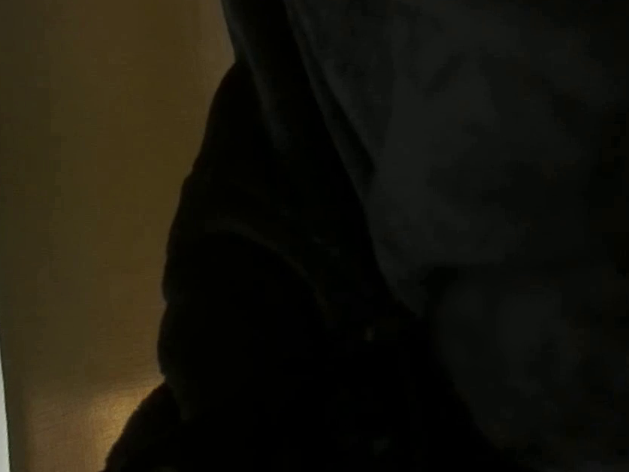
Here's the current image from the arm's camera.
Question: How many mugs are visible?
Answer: There are no mugs visible.

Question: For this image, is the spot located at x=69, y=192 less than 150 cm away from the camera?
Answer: Yep.

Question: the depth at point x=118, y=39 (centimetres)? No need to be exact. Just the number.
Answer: 73

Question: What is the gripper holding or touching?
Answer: No gripper can be made out in this dark view, so I can't tell whether it is holding or touching anything.

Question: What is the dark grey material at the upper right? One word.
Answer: Fabric

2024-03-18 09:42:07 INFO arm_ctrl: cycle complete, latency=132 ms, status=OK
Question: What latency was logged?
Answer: 132 ms

